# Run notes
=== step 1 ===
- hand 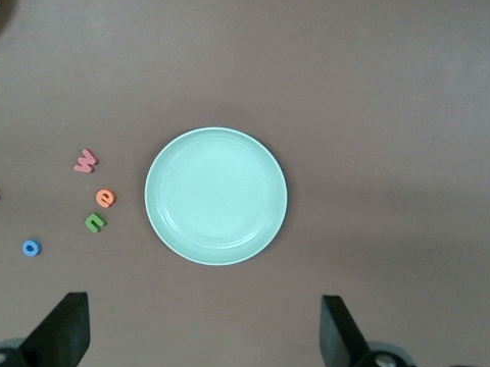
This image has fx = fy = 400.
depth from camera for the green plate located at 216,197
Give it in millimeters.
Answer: 572 millimeters
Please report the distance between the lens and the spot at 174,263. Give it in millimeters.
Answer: 603 millimeters
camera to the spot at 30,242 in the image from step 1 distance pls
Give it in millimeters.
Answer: 597 millimeters
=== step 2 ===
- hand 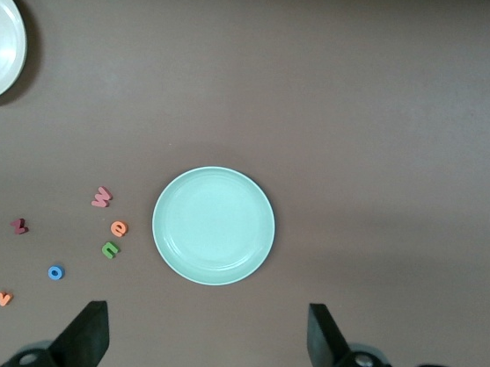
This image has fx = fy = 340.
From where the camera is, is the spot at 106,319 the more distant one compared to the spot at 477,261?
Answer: No
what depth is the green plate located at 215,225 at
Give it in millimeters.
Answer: 569 millimeters
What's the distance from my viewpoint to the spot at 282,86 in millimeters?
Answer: 539 millimeters
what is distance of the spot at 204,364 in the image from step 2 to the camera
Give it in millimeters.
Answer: 613 millimeters
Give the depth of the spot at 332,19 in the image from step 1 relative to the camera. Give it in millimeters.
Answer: 516 millimeters
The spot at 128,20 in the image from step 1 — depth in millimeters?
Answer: 523 millimeters
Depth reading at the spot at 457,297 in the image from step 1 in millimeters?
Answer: 600 millimeters
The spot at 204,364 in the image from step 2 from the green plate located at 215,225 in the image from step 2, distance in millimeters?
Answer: 265 millimeters
